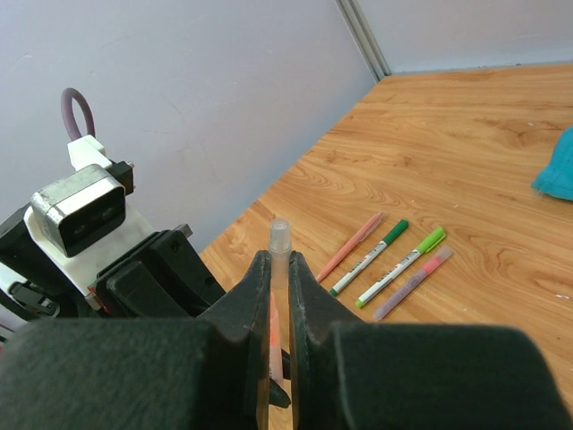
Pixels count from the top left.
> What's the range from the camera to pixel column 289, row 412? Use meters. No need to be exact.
0.38
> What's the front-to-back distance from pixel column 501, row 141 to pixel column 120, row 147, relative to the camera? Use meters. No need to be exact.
0.21
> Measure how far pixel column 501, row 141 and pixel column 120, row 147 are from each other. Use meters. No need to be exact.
0.66
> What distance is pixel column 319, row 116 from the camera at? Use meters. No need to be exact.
0.86
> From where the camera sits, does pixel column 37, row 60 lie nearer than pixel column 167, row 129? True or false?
true
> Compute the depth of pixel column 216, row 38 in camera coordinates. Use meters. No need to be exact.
0.71
